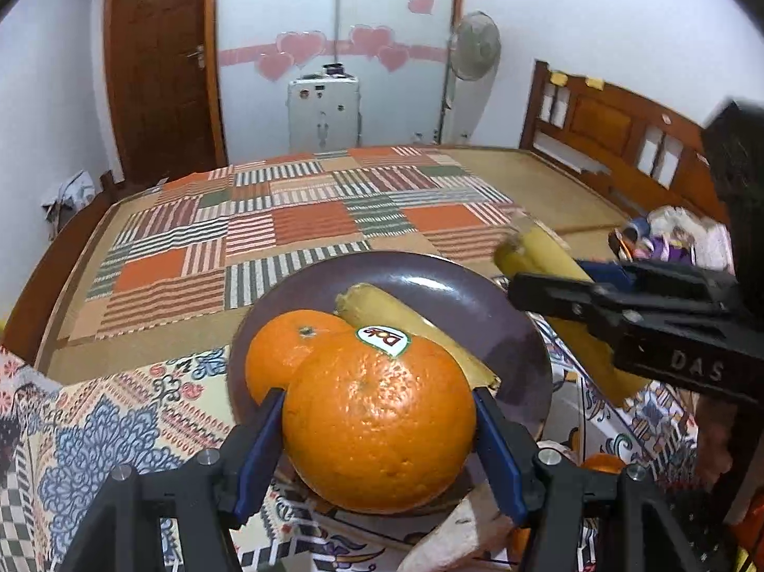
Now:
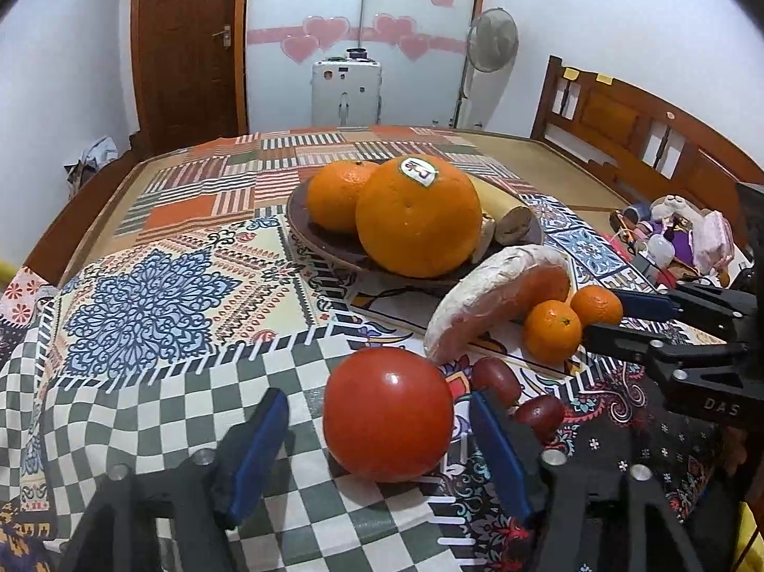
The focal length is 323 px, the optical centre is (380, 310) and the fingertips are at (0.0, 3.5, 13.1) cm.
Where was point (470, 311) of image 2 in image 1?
[444, 568]
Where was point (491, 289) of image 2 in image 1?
[469, 552]
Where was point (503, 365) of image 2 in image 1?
out of view
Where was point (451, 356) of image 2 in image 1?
out of view
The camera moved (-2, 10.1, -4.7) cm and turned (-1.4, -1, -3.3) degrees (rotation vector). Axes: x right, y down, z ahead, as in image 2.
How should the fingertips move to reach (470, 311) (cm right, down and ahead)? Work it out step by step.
Match in image 1: (444, 568)
Lens distortion: too large to triangulate
Depth by eye ≈ 14.4 cm
Right of the camera = (x - centre x) * depth / focal length = (470 - 380) * 14.4 / 323 = 4.0 cm
Down from the camera = (y - centre y) * depth / focal length = (311 - 310) * 14.4 / 323 = 0.0 cm
Offset = (right, down, depth) - fingertips = (4.0, 0.0, 14.4) - (0.0, 3.5, 13.1) = (4.0, -3.5, 1.3) cm
Between the fingers? no
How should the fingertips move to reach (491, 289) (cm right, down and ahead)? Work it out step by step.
Match in image 1: (469, 552)
Lens distortion: too large to triangulate
Depth by eye ≈ 14.2 cm
Right of the camera ≈ 5.1 cm
Down from the camera ≈ -1.0 cm
Offset = (right, down, depth) - fingertips = (5.1, -1.0, 14.2) - (0.0, 3.5, 13.1) = (5.1, -4.5, 1.1) cm
Between the fingers? no
